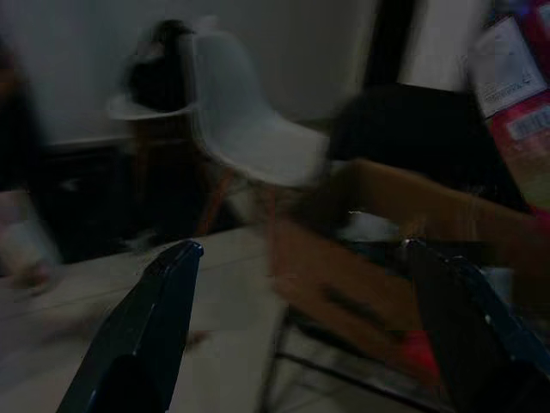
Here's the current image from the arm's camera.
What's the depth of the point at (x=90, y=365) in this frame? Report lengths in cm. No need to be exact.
Approximately 6cm.
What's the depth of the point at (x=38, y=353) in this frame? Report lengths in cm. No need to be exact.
Approximately 90cm.
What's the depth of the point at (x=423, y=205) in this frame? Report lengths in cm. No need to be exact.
Approximately 74cm.
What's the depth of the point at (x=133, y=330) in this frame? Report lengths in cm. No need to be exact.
Approximately 7cm.
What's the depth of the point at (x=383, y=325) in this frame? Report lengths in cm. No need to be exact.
Approximately 53cm.
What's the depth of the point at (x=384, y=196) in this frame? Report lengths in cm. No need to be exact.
Approximately 78cm.
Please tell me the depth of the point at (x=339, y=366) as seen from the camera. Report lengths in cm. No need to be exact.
Approximately 90cm.
